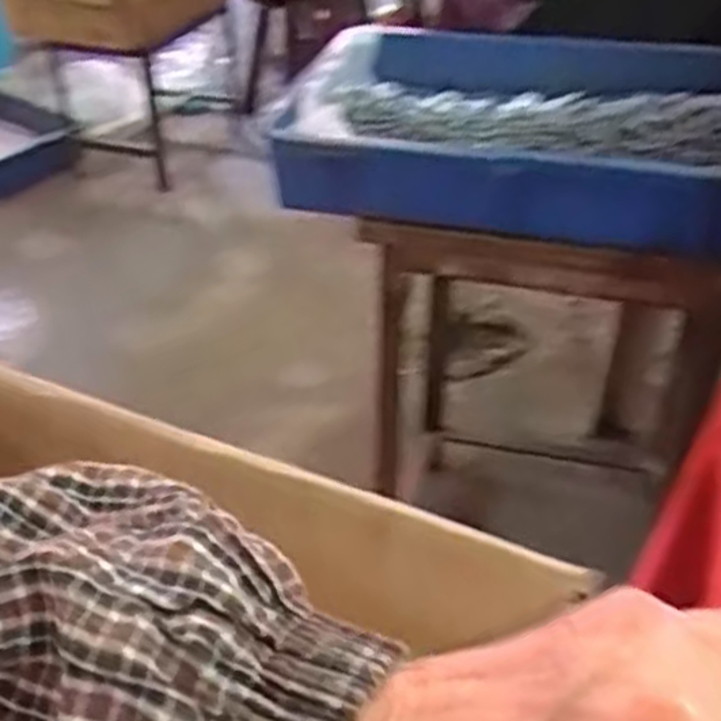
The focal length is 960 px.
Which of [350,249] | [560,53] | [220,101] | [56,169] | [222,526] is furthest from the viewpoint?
[220,101]

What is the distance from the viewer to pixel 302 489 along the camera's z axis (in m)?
0.53

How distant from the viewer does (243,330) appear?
1.70m

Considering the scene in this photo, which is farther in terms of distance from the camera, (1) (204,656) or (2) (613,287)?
(2) (613,287)

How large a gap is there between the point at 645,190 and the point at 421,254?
0.637 feet

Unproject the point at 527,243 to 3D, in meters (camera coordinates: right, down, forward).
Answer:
(0.142, -0.099, 0.843)

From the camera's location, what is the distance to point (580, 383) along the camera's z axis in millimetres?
1441

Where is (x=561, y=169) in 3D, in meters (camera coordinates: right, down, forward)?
(0.157, -0.150, 0.782)

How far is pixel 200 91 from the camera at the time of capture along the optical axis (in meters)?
2.32

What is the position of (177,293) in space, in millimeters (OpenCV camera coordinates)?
(-330, -120, 1708)

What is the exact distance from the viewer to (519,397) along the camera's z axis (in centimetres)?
143.5

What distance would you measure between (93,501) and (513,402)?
1.21 metres

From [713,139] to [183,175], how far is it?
55.82 inches

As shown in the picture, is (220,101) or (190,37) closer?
(190,37)

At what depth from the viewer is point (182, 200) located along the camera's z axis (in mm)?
2125

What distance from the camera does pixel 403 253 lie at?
86.3 cm

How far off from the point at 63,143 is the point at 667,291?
1.62 m

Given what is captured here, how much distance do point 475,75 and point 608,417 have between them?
546 millimetres

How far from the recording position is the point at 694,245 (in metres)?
0.79

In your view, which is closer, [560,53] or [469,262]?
[469,262]

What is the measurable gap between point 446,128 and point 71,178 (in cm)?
136.3

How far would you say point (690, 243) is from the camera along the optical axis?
0.79 meters

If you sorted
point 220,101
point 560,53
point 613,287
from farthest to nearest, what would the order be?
point 220,101 → point 560,53 → point 613,287
